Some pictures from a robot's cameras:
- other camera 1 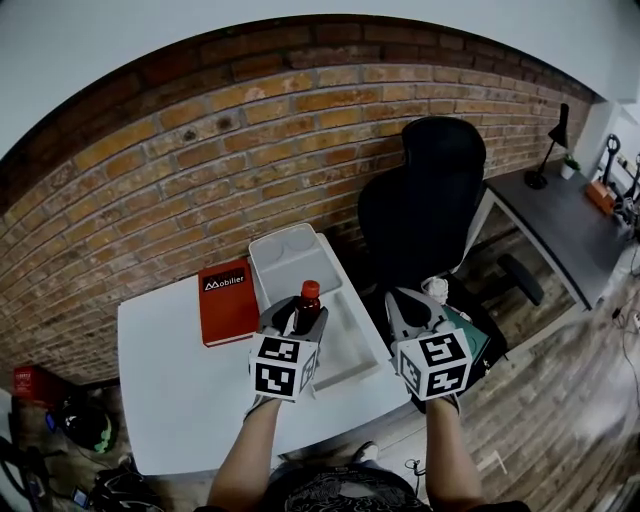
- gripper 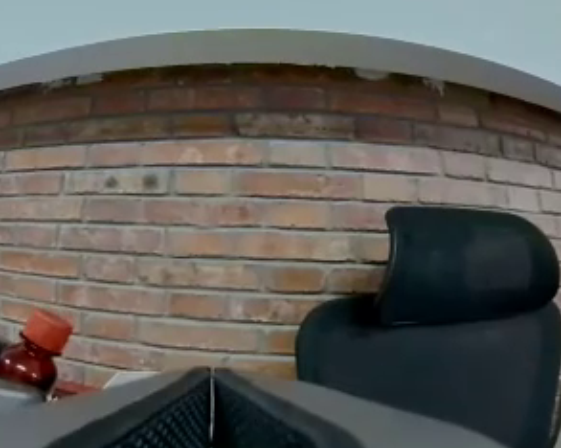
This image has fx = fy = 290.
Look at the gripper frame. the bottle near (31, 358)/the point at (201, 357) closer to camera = The bottle near (31, 358).
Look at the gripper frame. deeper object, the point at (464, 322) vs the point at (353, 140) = The point at (353, 140).
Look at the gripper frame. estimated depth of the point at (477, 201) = 0.570 metres.
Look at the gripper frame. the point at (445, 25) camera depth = 0.444 metres.
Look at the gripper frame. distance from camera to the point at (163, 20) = 0.391 metres.
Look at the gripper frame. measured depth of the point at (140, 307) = 0.490 metres.
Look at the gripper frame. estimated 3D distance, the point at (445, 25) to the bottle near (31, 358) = 0.706 metres.
